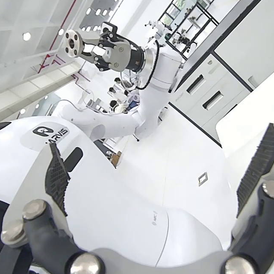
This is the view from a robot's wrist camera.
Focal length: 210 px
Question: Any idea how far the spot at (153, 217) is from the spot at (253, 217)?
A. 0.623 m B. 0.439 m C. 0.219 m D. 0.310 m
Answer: B

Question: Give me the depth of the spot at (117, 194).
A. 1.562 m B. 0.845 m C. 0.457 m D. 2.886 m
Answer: C

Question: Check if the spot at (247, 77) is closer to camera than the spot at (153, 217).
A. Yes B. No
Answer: B

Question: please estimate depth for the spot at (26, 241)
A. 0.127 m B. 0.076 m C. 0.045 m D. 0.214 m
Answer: B

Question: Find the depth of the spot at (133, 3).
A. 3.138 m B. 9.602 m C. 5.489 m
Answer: C

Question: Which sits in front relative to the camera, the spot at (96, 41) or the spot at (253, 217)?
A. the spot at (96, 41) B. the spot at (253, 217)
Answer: B

